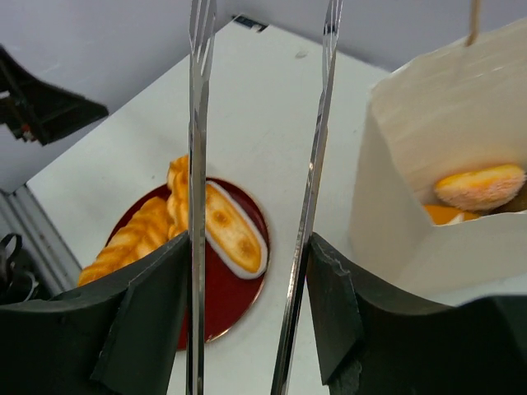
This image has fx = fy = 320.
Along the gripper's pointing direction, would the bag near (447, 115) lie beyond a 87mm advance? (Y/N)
Y.
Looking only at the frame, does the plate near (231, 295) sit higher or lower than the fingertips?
Lower.
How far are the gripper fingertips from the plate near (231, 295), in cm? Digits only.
37.7
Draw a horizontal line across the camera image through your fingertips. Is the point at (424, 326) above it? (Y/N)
N.
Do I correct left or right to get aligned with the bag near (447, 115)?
right
